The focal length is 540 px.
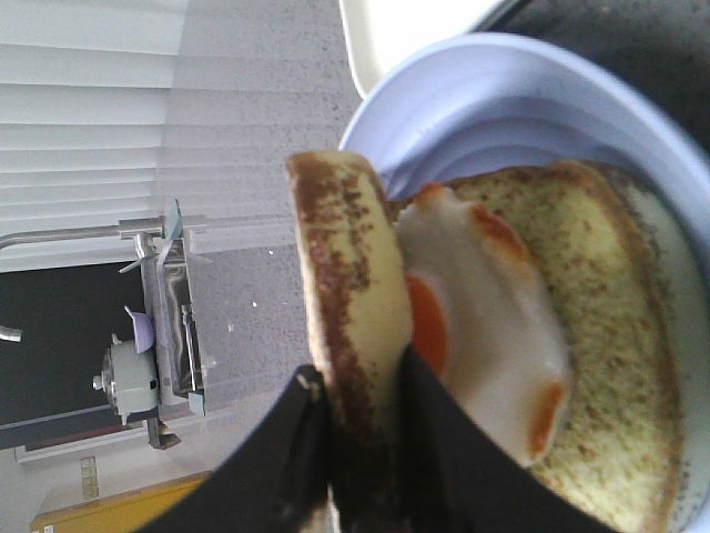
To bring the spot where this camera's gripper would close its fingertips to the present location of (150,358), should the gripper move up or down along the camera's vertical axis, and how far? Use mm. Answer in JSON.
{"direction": "down", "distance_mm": 306}

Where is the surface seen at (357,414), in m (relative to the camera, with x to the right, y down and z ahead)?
(0.001, 0.028, 0.097)

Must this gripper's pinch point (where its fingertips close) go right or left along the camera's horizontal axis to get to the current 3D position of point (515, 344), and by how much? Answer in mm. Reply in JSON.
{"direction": "right", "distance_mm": 33}

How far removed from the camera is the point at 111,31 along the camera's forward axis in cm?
72.6

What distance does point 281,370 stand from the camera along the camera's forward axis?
0.466 meters

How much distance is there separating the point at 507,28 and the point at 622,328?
11.4 cm

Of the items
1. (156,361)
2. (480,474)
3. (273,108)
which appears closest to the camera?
(480,474)

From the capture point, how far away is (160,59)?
0.820 metres

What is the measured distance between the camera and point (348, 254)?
0.328 feet

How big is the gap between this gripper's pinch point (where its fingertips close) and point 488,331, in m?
0.033

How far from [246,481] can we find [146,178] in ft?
4.270

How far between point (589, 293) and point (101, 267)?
6.608ft

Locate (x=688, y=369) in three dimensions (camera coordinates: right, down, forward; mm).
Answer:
(70, 24, 114)

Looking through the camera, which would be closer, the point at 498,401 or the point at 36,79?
the point at 498,401

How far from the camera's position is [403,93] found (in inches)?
7.65

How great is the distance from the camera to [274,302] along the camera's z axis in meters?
0.466

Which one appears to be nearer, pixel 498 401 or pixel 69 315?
pixel 498 401

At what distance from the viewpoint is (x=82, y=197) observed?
4.254 ft

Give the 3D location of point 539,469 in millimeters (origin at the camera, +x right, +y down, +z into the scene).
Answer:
(44, 50, 128)

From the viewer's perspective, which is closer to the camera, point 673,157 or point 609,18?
point 673,157

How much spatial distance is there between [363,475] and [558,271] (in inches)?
2.59

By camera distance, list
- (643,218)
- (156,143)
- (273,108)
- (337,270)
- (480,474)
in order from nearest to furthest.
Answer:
1. (480,474)
2. (337,270)
3. (643,218)
4. (273,108)
5. (156,143)

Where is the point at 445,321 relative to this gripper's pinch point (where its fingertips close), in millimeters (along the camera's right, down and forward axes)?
(19, -16, 13)

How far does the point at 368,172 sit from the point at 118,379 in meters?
1.811

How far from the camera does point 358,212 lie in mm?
103

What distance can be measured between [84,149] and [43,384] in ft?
3.471

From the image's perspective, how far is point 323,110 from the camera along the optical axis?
0.336 meters
